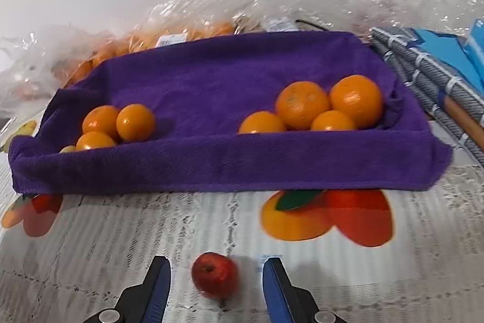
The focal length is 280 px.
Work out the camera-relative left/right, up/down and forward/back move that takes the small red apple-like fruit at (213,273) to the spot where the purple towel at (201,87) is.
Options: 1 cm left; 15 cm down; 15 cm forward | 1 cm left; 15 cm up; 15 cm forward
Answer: 1 cm left; 15 cm up; 15 cm forward
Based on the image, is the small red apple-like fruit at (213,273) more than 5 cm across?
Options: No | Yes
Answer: No
